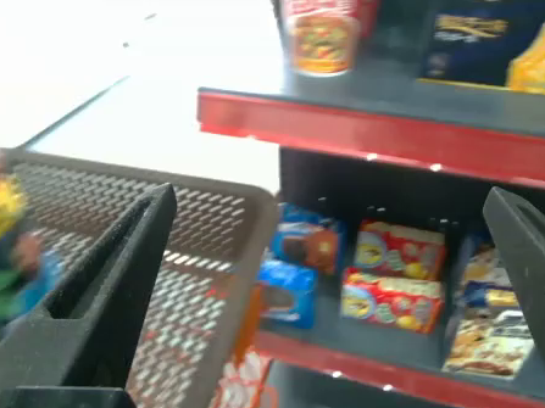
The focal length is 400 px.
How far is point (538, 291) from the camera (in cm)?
9.6
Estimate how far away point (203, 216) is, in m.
0.352
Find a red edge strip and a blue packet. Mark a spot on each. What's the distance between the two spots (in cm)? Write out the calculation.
Red edge strip: at (540, 162), depth ≈ 33.8 cm
Blue packet: at (287, 283), depth ≈ 60.4 cm
Difference in the image plane ≈ 26.5 cm
Depth difference = 60.4 - 33.8 = 26.6 cm
Total distance = sqrt(difference in the image plane^2 + depth difference^2) = sqrt(26.5^2 + 26.6^2) = 37.5 cm
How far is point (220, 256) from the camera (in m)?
0.363
